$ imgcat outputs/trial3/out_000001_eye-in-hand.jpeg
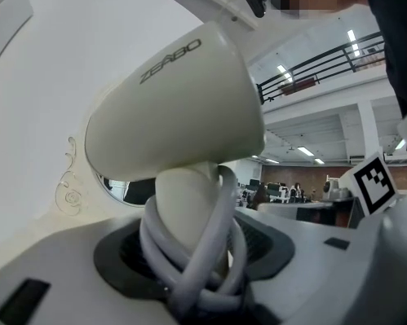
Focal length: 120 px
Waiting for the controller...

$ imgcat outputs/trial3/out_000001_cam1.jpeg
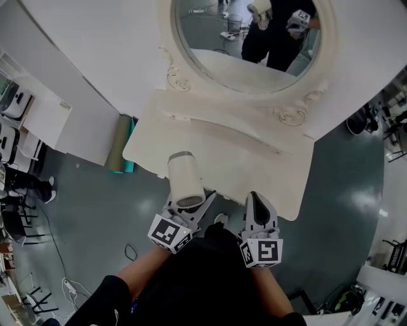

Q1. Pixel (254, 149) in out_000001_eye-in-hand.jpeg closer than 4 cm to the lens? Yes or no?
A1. No.

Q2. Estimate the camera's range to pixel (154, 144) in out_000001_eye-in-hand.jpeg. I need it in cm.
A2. 7.7

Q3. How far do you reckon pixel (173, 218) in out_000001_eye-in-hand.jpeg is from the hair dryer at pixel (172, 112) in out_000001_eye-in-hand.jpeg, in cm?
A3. 6.8

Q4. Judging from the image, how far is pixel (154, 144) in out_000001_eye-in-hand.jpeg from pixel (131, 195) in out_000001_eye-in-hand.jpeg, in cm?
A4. 48.8

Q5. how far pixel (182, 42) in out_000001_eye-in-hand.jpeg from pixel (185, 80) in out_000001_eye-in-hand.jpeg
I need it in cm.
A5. 3.1

